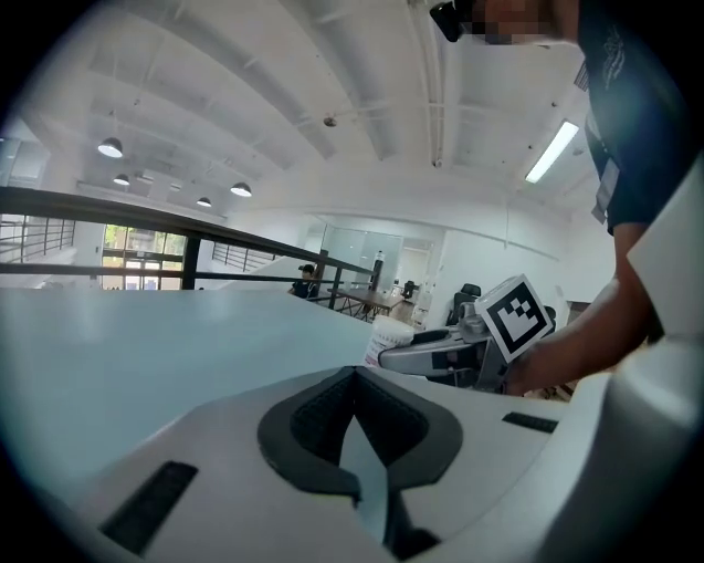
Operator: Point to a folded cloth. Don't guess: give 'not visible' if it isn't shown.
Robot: not visible
